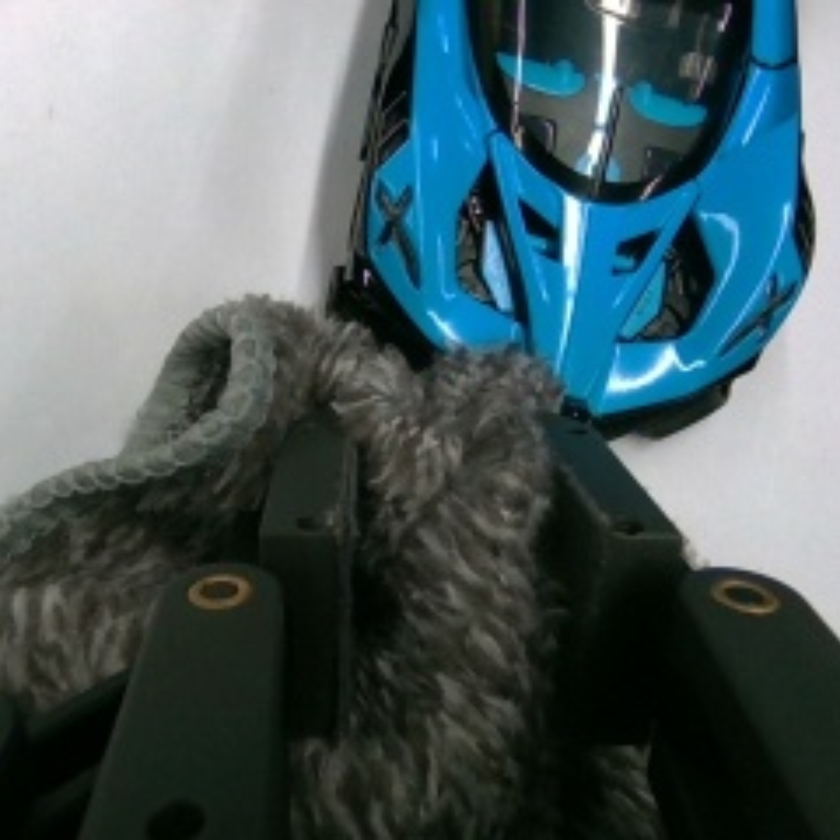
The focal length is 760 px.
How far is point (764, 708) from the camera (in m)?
0.06
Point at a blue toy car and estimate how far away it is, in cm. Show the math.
Pixel: (586, 218)
Endpoints: (355, 217), (810, 217)
Size in pixels = 810 - 355 = 455 px
Real size: about 6.8 cm
Depth = focal length * real size / size in pixels = 760 * 6.8 / 455 = 11.4 cm
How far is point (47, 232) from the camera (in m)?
0.12
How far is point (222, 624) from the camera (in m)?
0.07
